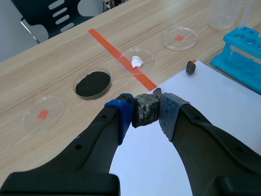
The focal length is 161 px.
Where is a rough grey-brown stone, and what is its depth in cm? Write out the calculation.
Pixel: (143, 114)
Edge pixels: (145, 125), (147, 93)
Span in the image = √((147 - 145)² + (125 - 93)²) = 32 px
Physical span ≈ 3.0 cm
Depth = focal length · physical span / span in the image = 161 · 3.0 / 32 = 15.1 cm
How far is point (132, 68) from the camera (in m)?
0.387
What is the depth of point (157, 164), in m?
0.252
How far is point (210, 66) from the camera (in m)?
0.355
